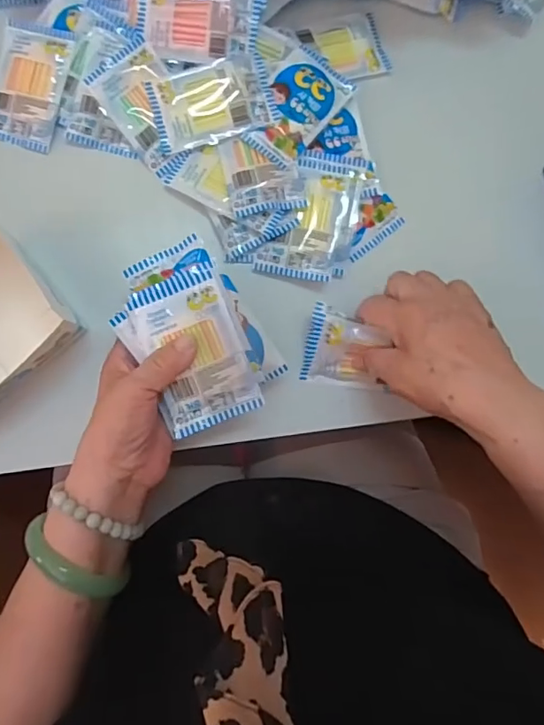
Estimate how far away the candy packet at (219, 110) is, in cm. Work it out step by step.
Edge pixels: (154, 120), (267, 87)
Actual size ≈ 10.0 cm
Apparent size = √((267 - 154)² + (120 - 87)²) = 118 px
Focal length ≈ 500 px
Distance = focal length · actual size / apparent size = 500 · 10.0 / 118 = 42.4 cm
